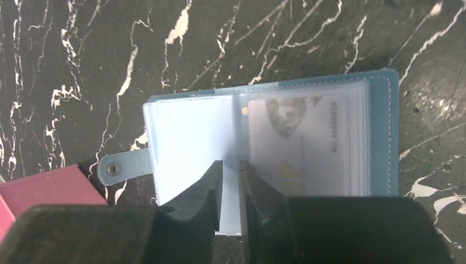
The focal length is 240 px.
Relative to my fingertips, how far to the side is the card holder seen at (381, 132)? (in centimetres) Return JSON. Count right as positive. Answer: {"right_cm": 8.0}
